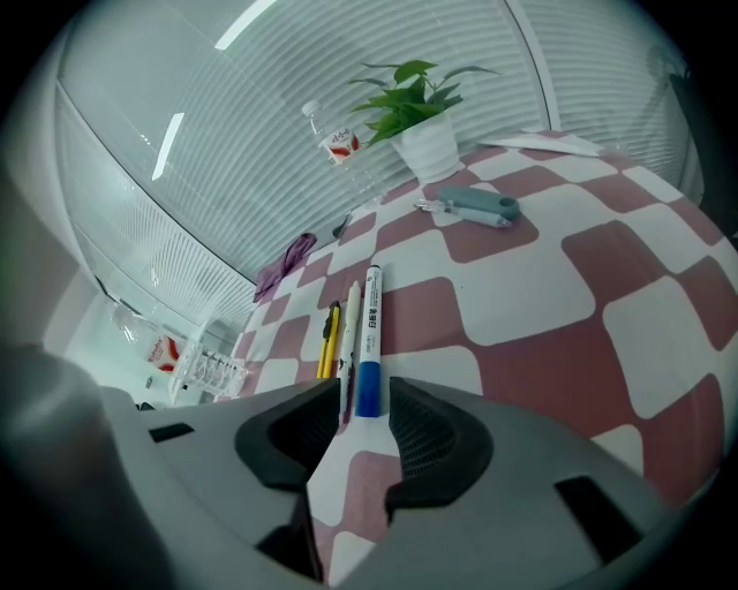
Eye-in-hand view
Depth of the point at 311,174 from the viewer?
37 cm
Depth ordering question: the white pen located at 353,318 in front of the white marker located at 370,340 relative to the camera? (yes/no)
no
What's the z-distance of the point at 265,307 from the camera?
37 cm
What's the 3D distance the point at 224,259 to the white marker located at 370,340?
73 cm
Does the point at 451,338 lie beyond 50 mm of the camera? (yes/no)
yes
